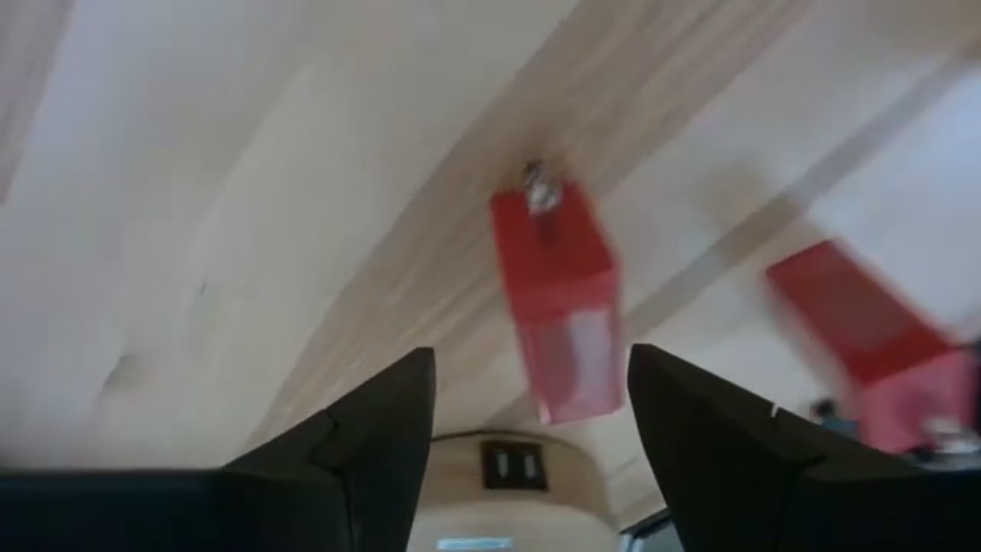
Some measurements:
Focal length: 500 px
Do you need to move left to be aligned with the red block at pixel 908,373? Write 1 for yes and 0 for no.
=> 0
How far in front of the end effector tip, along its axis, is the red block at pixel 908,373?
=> 0.023 m
